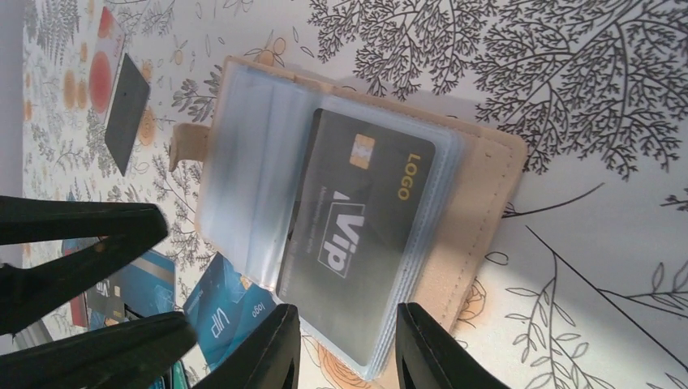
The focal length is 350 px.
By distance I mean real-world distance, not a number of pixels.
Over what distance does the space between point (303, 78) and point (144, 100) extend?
0.169 m

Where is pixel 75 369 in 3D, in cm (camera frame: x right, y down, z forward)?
(-6.5, 4.1, 8.3)

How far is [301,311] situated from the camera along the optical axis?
0.148 meters

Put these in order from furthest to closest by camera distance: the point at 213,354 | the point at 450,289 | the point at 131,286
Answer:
the point at 131,286 → the point at 213,354 → the point at 450,289

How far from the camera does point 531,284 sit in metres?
0.105

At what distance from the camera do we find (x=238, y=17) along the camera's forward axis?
0.606 ft

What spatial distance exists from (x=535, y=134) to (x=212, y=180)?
15.6cm

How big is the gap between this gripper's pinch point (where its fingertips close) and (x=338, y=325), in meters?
0.042

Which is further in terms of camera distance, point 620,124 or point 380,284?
point 380,284

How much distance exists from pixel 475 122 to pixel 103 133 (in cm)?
32.8

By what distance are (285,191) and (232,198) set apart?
0.134 feet

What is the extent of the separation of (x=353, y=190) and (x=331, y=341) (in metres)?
0.062

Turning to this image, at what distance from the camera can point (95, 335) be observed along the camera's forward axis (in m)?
0.088

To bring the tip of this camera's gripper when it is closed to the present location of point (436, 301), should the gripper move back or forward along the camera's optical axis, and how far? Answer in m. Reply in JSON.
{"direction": "forward", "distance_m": 0.021}

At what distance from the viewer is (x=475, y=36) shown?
111 millimetres

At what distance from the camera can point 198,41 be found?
0.688 feet

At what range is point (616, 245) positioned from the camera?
0.301 feet

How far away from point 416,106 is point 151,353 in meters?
0.114

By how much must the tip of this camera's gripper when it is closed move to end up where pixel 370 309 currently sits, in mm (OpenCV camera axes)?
(7, 6, 30)

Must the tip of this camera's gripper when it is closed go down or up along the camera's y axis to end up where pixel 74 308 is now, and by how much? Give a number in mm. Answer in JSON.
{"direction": "down", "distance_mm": 91}

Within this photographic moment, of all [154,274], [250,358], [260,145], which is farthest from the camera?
[154,274]

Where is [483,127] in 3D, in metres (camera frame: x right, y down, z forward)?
(0.043, -0.022, 0.109)

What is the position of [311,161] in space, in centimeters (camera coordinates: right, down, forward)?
(-1.3, -1.4, 13.8)

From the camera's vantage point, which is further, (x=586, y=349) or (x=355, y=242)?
(x=355, y=242)

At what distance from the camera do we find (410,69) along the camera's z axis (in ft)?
0.412

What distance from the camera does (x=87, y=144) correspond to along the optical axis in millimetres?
337

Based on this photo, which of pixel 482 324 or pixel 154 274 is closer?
pixel 482 324
